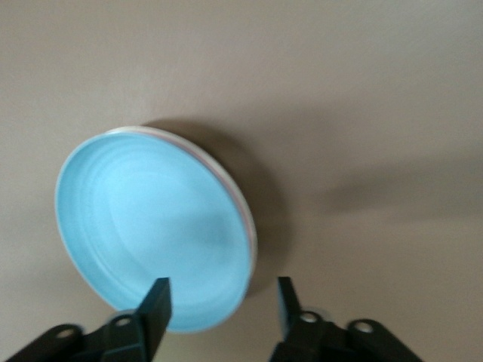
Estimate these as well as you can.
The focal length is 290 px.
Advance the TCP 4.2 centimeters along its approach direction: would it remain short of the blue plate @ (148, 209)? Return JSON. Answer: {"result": true}
